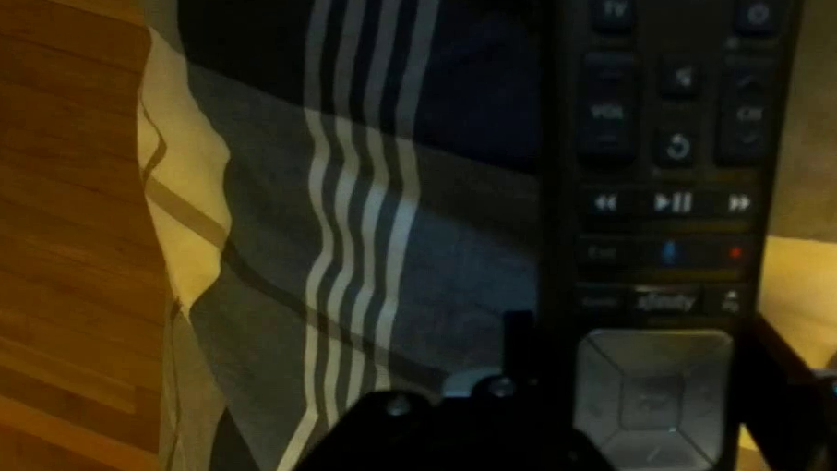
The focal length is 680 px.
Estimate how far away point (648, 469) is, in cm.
14.9
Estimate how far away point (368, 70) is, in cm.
19.3
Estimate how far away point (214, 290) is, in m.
0.272
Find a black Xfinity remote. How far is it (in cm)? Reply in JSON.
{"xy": [668, 26], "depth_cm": 12.2}
